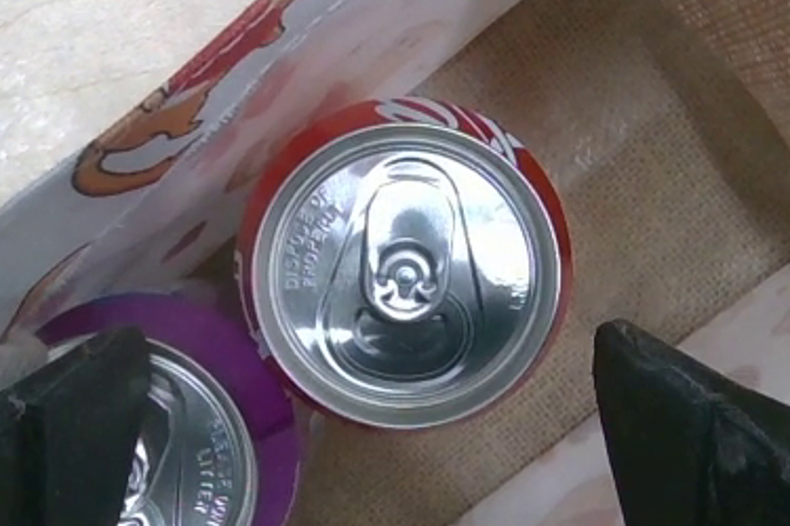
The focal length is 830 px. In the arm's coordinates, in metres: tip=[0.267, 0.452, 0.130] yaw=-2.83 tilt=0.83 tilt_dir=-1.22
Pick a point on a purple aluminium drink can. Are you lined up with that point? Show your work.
Purple aluminium drink can: pixel (209, 491)
Where the gripper would land if lowered straight down: (370, 336)
Error right in the image ~ -0.030 m
Error up in the image ~ -0.028 m
Image right, in the arm's axes = (cos(yaw), sin(yaw)) = (cos(-2.83), sin(-2.83)) = (-0.952, -0.307)
Image up, in the arm's axes = (-sin(yaw), cos(yaw)) = (0.307, -0.952)
Move = error right * image right + error up * image up = -0.030 * (-0.952, -0.307) + (-0.028) * (0.307, -0.952) = (0.020, 0.036) m
New position = tip + move = (0.267, 0.452) + (0.020, 0.036) = (0.287, 0.488) m
Length of the move = sqrt(0.020**2 + 0.036**2) = 0.041 m
Lined up (within 0.02 m)? 0.041 >= 0.02, so no
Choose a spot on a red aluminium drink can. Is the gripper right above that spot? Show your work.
Red aluminium drink can: pixel (407, 268)
Where the gripper would land if lowered straight down: (370, 336)
Error right in the image ~ 0.006 m
Error up in the image ~ 0.013 m
Image right, in the arm's axes = (cos(yaw), sin(yaw)) = (cos(-2.83), sin(-2.83)) = (-0.952, -0.307)
Image up, in the arm's axes = (-sin(yaw), cos(yaw)) = (0.307, -0.952)
Move = error right * image right + error up * image up = 0.006 * (-0.952, -0.307) + 0.013 * (0.307, -0.952) = (-0.002, -0.014) m
New position = tip + move = (0.267, 0.452) + (-0.002, -0.014) = (0.265, 0.438) m
Length of the move = sqrt((-0.002)**2 + (-0.014)**2) = 0.014 m
Lined up (within 0.02 m)? 0.014 < 0.02, so yes
